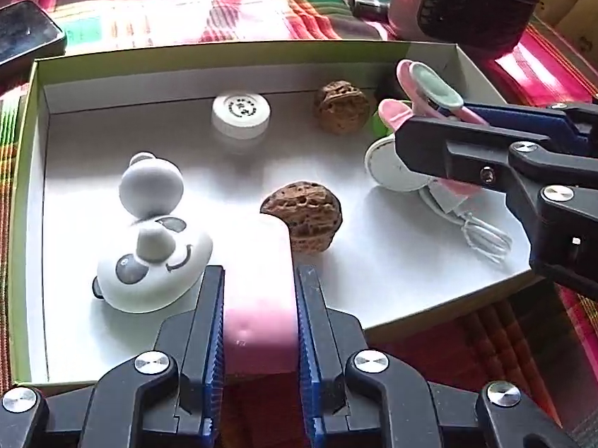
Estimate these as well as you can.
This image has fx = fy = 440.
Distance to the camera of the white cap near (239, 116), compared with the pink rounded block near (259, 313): farther.
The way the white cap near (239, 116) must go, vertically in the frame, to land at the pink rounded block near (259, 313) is down.
